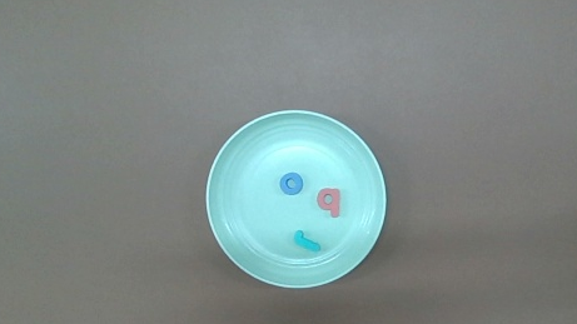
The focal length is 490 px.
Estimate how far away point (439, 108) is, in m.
0.542
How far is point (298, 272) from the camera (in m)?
0.554
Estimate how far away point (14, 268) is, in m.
0.568
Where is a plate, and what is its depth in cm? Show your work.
Pixel: (297, 195)
Endpoints: (207, 198), (384, 198)
Size in pixels = 384 - 207 = 177 px
Real size ≈ 19.5 cm
Depth = focal length · real size / size in pixels = 490 · 19.5 / 177 = 54.0 cm
